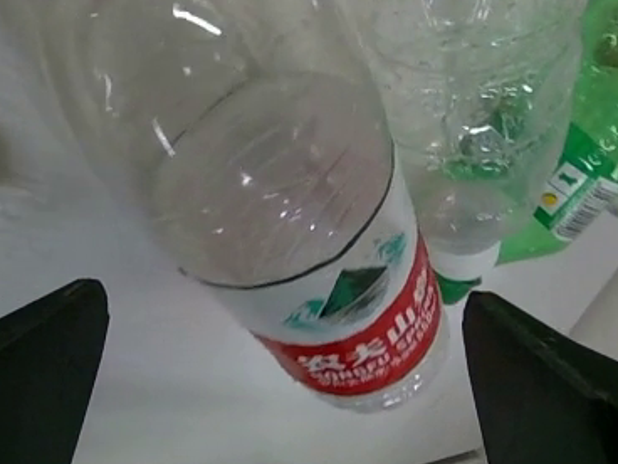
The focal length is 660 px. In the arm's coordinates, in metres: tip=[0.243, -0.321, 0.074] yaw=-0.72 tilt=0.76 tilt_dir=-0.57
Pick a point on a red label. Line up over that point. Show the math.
Red label: at (371, 358)
Spot straight below the gripper: (276, 297)
Error right in the image ≈ 0.030 m
Error up in the image ≈ -0.046 m
Image right, in the arm's axes = (cos(yaw), sin(yaw)) = (cos(-0.72), sin(-0.72)) = (0.752, -0.659)
Image up, in the arm's axes = (-sin(yaw), cos(yaw)) = (0.659, 0.752)
Move = error right × image right + error up × image up = 0.030 × (0.752, -0.659) + (-0.046) × (0.659, 0.752) = (-0.008, -0.054) m
New position = tip + move = (0.243, -0.321) + (-0.008, -0.054) = (0.235, -0.375) m
Length of the move = √((-0.008)² + (-0.054)²) = 0.055 m
Lined up already (within 0.02 m)? 0.055 ≥ 0.02, so no
